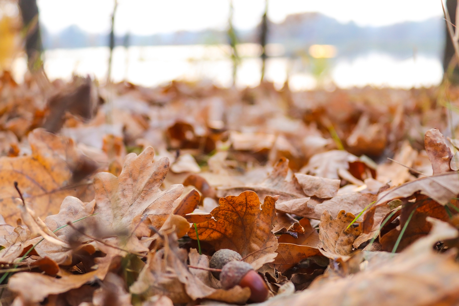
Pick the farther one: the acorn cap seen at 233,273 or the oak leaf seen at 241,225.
The oak leaf
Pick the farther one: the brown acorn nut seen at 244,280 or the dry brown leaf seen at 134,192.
The dry brown leaf
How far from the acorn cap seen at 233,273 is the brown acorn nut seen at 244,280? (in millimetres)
~7 millimetres
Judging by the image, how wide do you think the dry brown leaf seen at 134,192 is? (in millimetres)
~58 millimetres
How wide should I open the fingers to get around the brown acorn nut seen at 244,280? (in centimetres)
~1.7 centimetres
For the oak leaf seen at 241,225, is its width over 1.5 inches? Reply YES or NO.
YES
